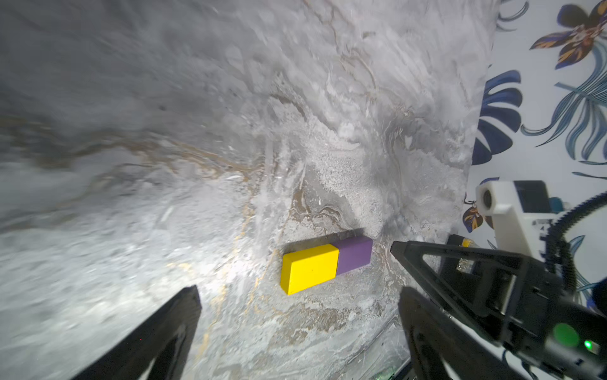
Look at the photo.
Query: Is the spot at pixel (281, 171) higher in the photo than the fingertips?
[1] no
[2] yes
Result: [2] yes
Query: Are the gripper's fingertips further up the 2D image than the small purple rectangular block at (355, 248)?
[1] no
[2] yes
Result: [1] no
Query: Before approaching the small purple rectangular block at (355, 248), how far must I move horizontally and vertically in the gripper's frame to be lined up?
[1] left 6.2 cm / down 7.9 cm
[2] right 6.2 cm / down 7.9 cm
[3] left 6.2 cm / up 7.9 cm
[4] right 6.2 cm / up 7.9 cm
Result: [2] right 6.2 cm / down 7.9 cm
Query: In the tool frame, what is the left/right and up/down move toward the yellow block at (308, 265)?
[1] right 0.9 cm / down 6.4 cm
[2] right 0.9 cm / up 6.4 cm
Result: [1] right 0.9 cm / down 6.4 cm
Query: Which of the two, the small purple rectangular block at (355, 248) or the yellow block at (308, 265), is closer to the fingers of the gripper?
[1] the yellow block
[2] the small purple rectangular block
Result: [1] the yellow block
